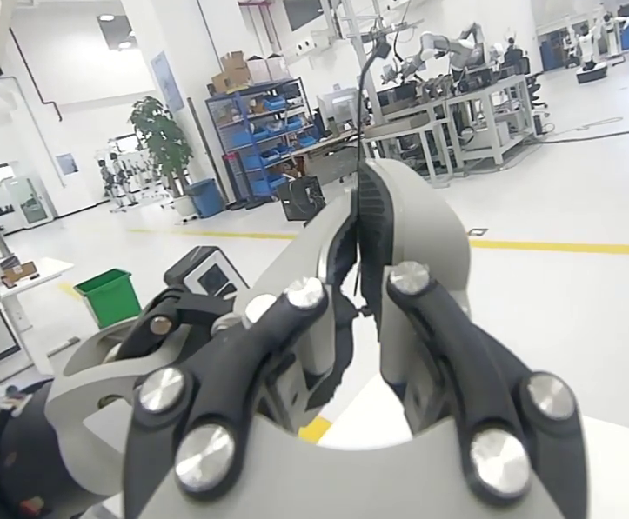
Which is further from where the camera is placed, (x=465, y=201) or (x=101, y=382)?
(x=465, y=201)

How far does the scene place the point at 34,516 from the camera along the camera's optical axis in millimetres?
198

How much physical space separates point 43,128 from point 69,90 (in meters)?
0.761

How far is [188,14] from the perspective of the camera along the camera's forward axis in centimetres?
419.6

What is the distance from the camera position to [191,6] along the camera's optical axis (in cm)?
421.1

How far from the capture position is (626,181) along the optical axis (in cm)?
237.5

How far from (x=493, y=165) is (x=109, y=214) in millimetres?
6237

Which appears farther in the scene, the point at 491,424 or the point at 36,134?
the point at 36,134

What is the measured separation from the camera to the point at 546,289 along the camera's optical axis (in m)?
1.734

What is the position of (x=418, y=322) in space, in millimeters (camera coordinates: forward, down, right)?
(83, 12, 22)

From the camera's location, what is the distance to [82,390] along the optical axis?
16.7 centimetres

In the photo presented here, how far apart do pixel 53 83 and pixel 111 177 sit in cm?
193.5

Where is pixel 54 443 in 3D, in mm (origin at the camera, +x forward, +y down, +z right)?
(181, 68, -99)

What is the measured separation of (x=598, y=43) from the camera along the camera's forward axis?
5.356m

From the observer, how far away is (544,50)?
18.816 ft

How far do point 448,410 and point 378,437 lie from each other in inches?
18.84

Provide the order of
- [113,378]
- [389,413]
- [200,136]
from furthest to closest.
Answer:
1. [200,136]
2. [389,413]
3. [113,378]

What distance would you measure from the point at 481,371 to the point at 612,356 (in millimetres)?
1613

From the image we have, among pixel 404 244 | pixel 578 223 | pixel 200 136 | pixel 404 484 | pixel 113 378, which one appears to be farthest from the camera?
pixel 200 136

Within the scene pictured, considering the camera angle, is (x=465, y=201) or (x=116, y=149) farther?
(x=116, y=149)

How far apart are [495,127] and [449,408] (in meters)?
4.003

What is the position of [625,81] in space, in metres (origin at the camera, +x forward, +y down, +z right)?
(4.847, -2.613, 4.607)

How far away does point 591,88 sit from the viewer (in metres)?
5.105
